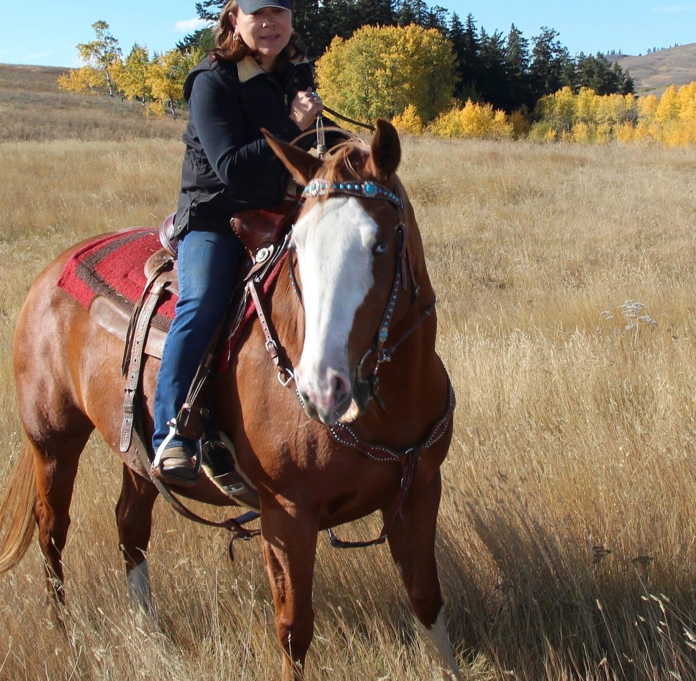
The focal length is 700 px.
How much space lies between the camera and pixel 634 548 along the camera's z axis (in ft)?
10.4

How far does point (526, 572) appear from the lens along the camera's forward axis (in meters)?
3.08

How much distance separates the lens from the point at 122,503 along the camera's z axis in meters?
3.76

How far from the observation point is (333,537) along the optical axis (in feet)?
9.21

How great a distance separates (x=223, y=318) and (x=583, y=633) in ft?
6.23

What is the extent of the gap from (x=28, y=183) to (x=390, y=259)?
57.2ft

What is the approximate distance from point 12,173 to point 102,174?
7.58 feet

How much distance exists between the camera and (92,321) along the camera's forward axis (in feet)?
10.9

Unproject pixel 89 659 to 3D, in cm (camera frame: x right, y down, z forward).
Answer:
(-104, 129, 287)

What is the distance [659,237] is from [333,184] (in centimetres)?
1069

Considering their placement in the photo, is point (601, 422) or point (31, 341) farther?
point (601, 422)

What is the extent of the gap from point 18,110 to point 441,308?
44461 mm

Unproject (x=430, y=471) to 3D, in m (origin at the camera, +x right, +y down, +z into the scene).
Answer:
(0.30, 0.48, 2.59)

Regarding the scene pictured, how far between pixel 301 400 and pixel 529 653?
1.60 m

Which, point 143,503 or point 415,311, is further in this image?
point 143,503

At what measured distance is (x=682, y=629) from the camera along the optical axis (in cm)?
278

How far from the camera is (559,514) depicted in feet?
11.4

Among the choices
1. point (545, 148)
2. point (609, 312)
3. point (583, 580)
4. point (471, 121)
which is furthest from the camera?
point (471, 121)

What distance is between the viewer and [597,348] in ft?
18.4

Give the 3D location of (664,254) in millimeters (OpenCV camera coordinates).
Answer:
(4451, -1208, 9747)

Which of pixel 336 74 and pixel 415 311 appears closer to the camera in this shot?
pixel 415 311

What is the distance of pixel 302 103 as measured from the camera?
2.50 m

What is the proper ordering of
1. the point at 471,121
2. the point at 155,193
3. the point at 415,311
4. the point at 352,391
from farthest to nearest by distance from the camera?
the point at 471,121
the point at 155,193
the point at 415,311
the point at 352,391
